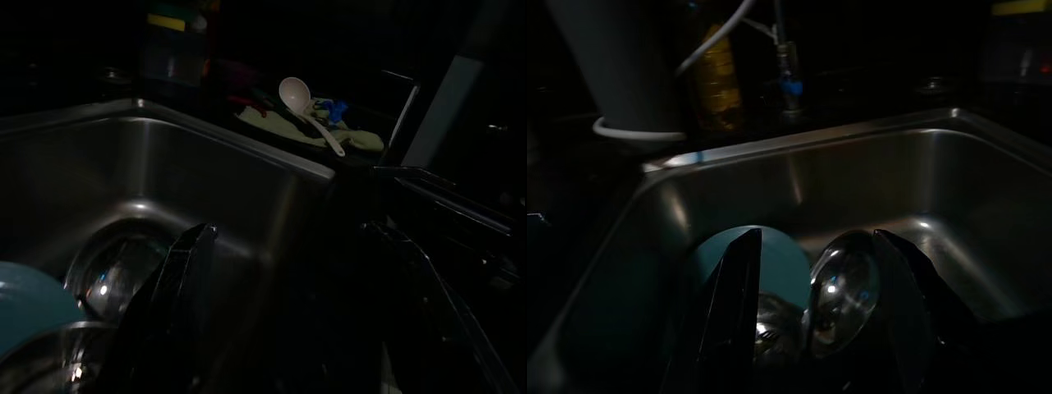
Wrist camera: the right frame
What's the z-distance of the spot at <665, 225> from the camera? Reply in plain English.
The distance from the camera to the spot at <665, 225> is 48.5 cm.
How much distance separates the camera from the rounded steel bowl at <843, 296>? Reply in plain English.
The depth of the rounded steel bowl at <843, 296> is 43.8 cm.
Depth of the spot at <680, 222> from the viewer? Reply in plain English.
The range from the camera to the spot at <680, 222> is 50.8 cm.
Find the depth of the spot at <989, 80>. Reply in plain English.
Relative to the camera, the spot at <989, 80> sits at a depth of 55.7 cm.
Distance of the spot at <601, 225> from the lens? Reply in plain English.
From the viewpoint of this photo, the spot at <601, 225> is 37.1 cm away.
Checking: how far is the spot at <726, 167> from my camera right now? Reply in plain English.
The range from the camera to the spot at <726, 167> is 51.0 cm.
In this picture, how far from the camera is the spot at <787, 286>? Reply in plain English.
The depth of the spot at <787, 286> is 47.2 cm.
